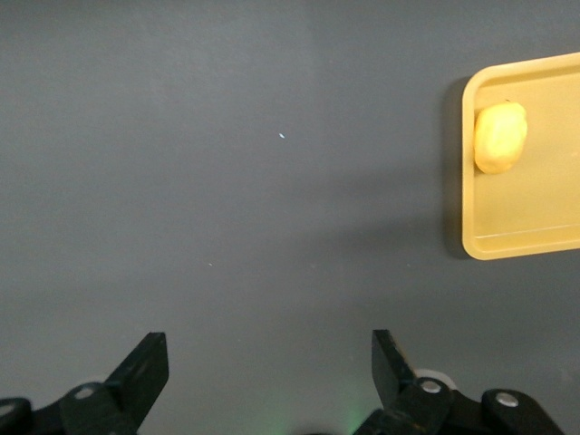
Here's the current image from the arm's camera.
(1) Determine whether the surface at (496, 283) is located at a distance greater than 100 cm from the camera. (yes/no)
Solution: no
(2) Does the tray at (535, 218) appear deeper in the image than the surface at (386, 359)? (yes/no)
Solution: yes
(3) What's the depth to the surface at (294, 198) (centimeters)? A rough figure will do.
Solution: 52 cm
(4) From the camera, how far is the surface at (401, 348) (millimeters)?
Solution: 594 mm
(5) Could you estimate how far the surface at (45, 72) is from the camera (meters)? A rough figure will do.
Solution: 0.47 m
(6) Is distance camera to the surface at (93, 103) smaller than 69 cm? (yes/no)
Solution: yes
